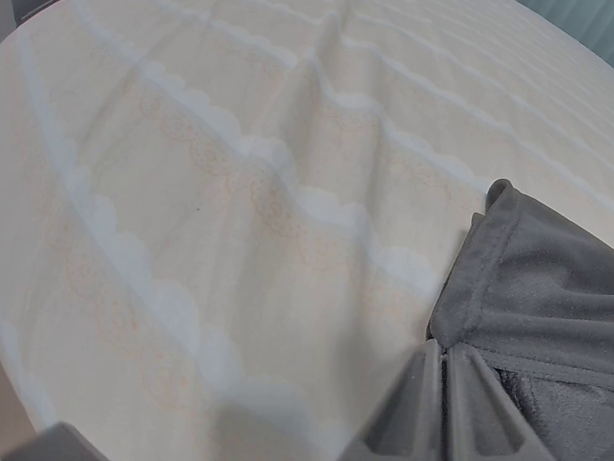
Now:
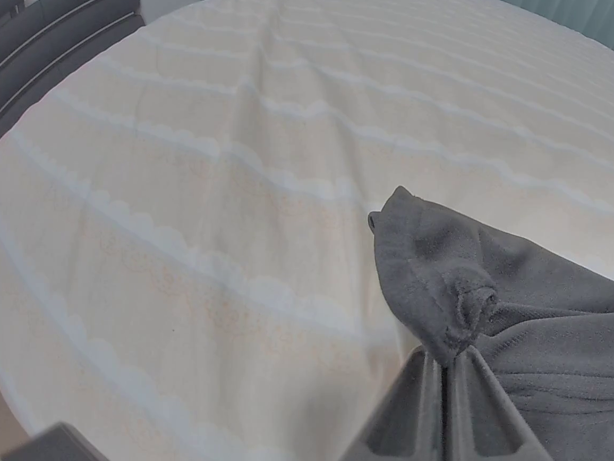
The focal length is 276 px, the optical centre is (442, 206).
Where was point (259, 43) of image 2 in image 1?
out of view
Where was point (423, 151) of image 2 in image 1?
[495, 127]
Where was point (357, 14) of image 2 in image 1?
[437, 0]
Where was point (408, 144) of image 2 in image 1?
[482, 116]
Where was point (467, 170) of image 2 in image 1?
[533, 156]
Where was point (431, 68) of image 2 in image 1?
[503, 63]
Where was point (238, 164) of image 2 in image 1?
[319, 78]
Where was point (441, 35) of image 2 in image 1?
[512, 41]
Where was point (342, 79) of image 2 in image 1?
[425, 45]
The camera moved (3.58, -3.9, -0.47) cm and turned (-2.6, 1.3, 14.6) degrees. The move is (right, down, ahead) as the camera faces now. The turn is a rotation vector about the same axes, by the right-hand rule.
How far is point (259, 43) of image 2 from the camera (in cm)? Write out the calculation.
Same point in image 1: out of view, so can't triangulate
Depth ≈ 26.8 cm
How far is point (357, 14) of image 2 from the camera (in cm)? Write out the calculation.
Same point in image 1: (437, 0)
Lens distortion: too large to triangulate
Depth ≈ 41.8 cm
